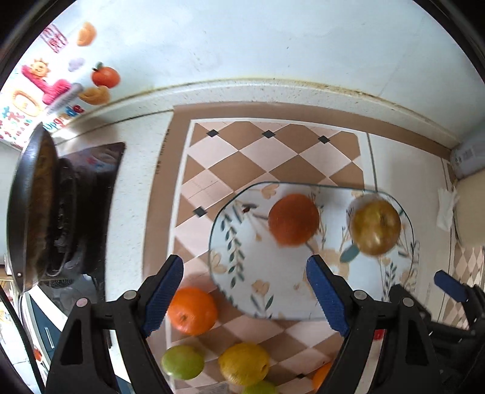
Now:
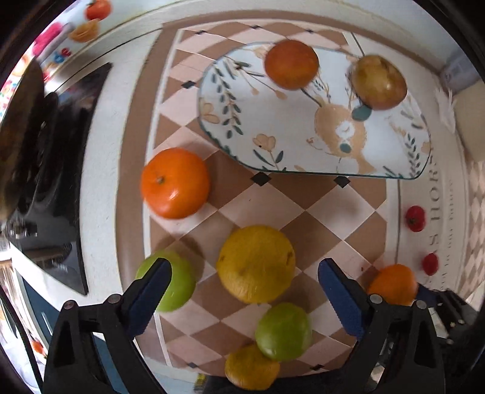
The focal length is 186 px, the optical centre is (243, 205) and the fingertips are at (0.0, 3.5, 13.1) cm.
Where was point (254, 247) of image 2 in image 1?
[242, 364]
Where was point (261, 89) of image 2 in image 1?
[263, 235]
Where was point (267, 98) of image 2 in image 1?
[268, 246]
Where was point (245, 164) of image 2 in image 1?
[242, 310]
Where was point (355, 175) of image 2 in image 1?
[324, 317]
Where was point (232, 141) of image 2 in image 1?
[235, 289]
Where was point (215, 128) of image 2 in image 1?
[222, 278]
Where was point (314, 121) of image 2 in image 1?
[304, 268]
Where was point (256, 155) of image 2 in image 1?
[252, 301]
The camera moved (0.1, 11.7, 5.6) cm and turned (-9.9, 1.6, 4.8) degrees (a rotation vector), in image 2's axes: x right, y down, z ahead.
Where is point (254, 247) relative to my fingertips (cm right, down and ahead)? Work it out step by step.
In image 1: (242, 364)
Lens distortion: too large to triangulate
Depth by eye ≈ 12.2 cm
Right of the camera = (x − centre x) × depth ÷ focal length = (254 − 243) × 12.2 ÷ 186 = 0.7 cm
Down from the camera = (y − centre y) × depth ÷ focal length = (247 − 205) × 12.2 ÷ 186 = 2.8 cm
Offset = (right, down, depth) − fingertips = (0.7, 2.8, 12.2) − (0.0, 3.5, 13.1) = (0.7, -0.7, -0.9) cm
Is that point where the fingertips would close? yes
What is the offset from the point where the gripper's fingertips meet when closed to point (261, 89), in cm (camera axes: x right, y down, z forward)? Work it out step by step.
In image 1: (263, 235)
Lens distortion: too large to triangulate
Depth by eye ≈ 16.6 cm
Right of the camera ≈ 1.8 cm
Down from the camera ≈ -12.1 cm
Offset = (right, down, depth) − fingertips = (1.8, -12.1, 16.6) − (0.0, 3.5, 13.1) = (1.8, -15.6, 3.5) cm
Is that point where the fingertips would close? no
